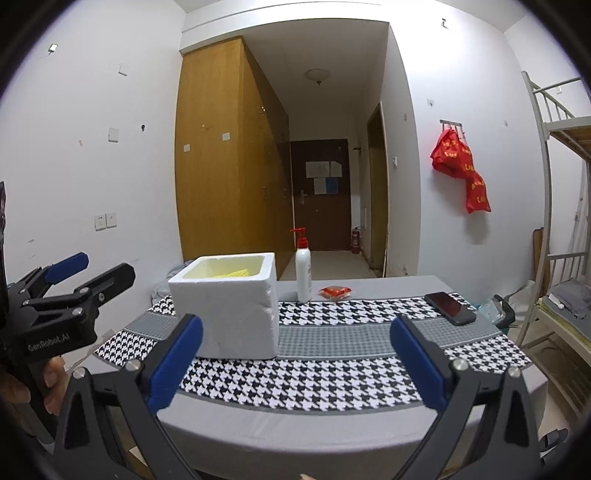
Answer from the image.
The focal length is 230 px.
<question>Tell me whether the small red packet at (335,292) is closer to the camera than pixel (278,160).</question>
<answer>yes</answer>
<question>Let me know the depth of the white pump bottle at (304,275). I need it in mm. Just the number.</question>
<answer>588</answer>
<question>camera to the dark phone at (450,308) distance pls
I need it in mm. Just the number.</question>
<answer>459</answer>
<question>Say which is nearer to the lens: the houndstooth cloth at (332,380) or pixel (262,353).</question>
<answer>houndstooth cloth at (332,380)</answer>
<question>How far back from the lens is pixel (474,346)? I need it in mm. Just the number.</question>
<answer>320</answer>
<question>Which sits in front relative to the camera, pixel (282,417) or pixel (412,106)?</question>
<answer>pixel (282,417)</answer>
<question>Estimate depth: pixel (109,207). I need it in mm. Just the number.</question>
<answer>975</answer>
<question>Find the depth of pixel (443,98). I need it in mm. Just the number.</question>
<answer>1100</answer>
